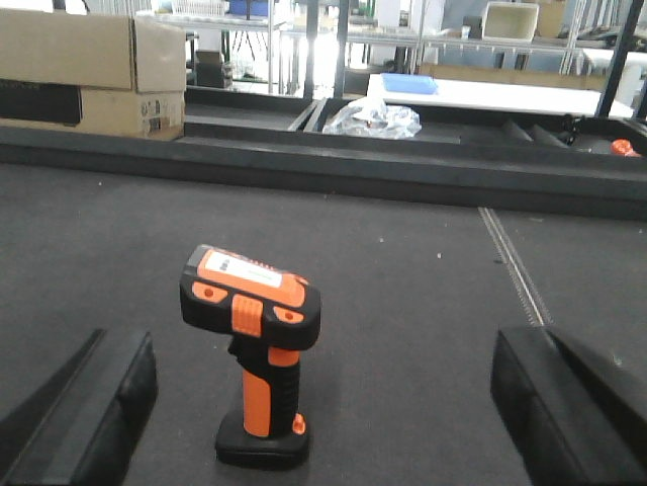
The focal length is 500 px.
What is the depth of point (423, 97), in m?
2.143
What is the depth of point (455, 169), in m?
0.924
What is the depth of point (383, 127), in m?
1.655
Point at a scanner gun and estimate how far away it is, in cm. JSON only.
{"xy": [255, 349], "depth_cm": 36.7}
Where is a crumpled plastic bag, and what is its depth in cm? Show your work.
Position in the image: (374, 115)
Edge pixels: (336, 114), (420, 121)
Size in pixels = √((420 − 336)² + (121 − 114)²) = 84 px
Real size ≈ 28.6 cm
Distance = focal length × real size ÷ size in pixels = 500 × 28.6 ÷ 84 = 170.2 cm
